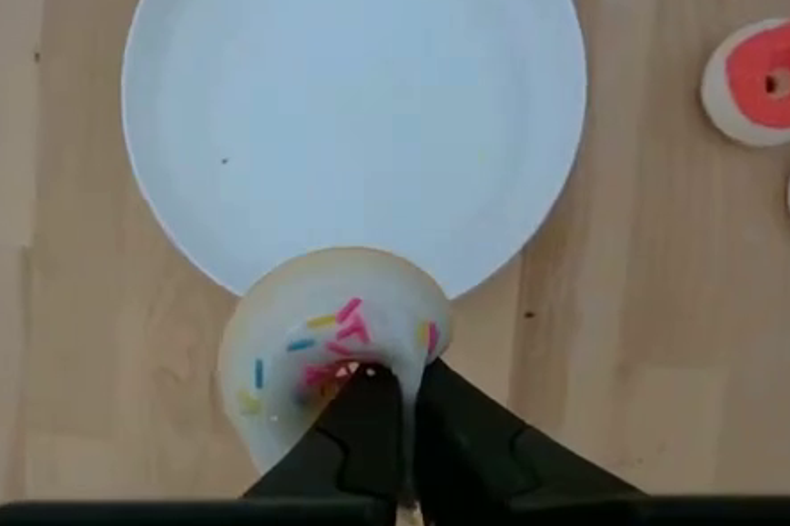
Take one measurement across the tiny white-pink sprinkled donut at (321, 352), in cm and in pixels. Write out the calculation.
Real size ≈ 4.8 cm
Edge pixels: (220, 384), (446, 312)
Apparent size = √((446 - 220)² + (384 - 312)²) = 237 px
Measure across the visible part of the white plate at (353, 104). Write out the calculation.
Real size ≈ 20.2 cm
Edge pixels: (123, 120), (582, 120)
Apparent size = 582 - 123 = 459 px
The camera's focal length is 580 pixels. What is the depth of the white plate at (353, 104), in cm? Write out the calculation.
Distance = focal length × real size / apparent size = 580 × 20.2 / 459 = 25.5 cm
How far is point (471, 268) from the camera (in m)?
0.257
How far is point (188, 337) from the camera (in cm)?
28.8
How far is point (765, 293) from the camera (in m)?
0.265
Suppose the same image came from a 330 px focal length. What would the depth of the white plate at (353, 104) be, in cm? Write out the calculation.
Distance = focal length × real size / apparent size = 330 × 20.2 / 459 = 14.5 cm
